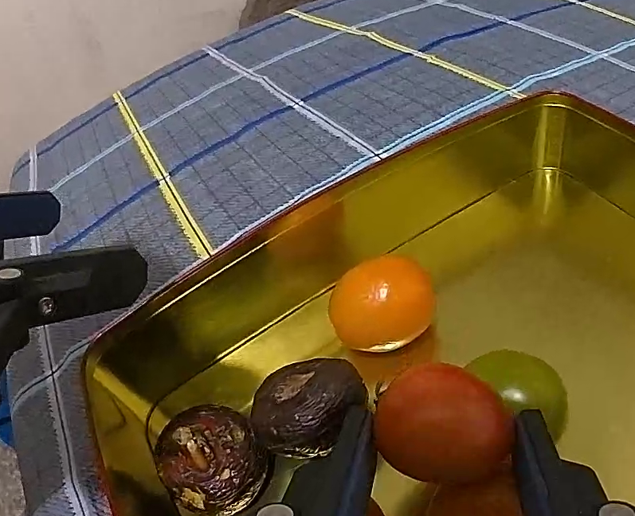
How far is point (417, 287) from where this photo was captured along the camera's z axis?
168 millimetres

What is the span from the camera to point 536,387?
126 mm

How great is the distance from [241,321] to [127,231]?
0.462 ft

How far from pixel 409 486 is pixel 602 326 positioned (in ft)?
0.32

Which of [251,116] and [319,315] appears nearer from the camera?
[319,315]

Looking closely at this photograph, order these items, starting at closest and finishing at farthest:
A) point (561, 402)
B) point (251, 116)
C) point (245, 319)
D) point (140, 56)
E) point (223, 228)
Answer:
point (561, 402) → point (245, 319) → point (223, 228) → point (251, 116) → point (140, 56)

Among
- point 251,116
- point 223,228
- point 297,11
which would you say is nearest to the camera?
point 223,228

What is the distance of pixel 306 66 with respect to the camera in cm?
39.7

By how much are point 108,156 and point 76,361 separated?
0.21m

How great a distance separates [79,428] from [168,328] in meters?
0.08

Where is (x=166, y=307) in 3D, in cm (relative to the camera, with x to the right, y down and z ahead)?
(-5.6, 1.7, 17.4)

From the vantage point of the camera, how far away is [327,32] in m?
0.45

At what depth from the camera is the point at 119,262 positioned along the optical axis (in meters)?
0.14

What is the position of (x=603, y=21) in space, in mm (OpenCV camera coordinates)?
(257, -238, 373)

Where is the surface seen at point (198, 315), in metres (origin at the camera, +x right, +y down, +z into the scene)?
(-0.046, 0.021, 0.184)

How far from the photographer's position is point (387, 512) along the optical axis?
0.471 ft

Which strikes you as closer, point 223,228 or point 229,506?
point 229,506

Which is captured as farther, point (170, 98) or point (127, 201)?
point (170, 98)

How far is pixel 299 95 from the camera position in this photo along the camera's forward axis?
36.0cm

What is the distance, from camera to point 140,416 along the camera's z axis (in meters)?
0.18

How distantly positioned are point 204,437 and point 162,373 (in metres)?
0.05

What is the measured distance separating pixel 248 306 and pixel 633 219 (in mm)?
179

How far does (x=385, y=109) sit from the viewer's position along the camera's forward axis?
1.037 ft
